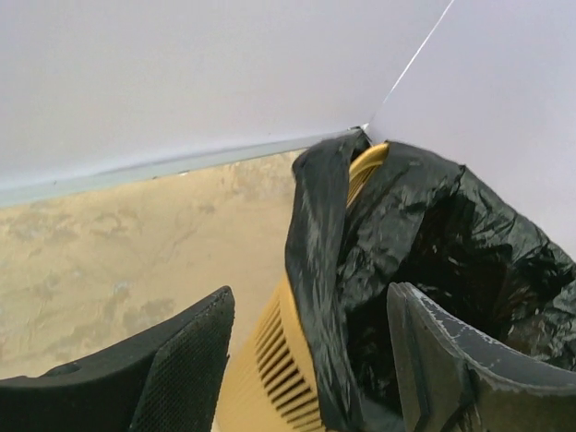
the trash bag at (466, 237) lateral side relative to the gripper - right
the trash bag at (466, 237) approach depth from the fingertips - 15.0 centimetres
